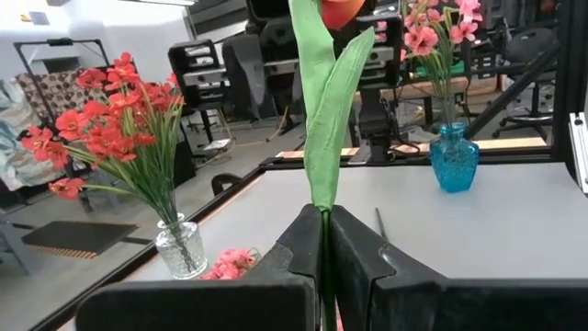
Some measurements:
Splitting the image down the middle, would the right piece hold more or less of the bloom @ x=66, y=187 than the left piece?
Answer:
less
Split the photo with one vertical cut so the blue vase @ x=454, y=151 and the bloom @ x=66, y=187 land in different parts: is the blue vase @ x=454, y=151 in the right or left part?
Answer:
right
